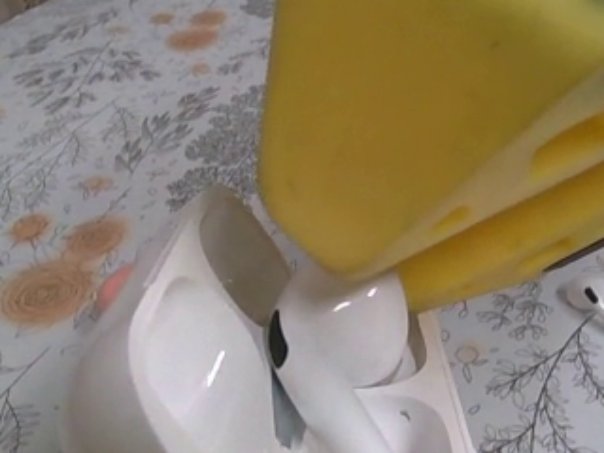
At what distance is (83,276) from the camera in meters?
0.359

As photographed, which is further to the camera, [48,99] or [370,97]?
[48,99]

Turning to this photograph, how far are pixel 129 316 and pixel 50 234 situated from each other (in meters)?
0.342

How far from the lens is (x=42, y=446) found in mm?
281

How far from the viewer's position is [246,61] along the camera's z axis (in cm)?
53.5

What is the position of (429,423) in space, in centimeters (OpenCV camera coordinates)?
(1.3, 2.1, 7.6)

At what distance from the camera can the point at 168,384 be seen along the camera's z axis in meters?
0.064

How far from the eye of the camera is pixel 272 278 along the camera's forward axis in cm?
10.3

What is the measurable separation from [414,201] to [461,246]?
26 mm

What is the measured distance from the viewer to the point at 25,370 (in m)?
0.313

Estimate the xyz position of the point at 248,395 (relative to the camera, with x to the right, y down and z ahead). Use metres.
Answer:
(-0.005, 0.017, 0.073)

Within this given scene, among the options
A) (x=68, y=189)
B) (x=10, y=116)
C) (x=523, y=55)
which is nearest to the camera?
(x=523, y=55)

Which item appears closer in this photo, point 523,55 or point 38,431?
point 523,55

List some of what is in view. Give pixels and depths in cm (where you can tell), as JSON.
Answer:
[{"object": "open charging case", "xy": [180, 408]}, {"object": "earbud", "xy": [340, 359], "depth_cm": 7.9}]

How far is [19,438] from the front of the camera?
28.5 cm

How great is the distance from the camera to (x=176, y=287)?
0.075m

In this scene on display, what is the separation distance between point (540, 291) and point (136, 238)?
19.9 cm
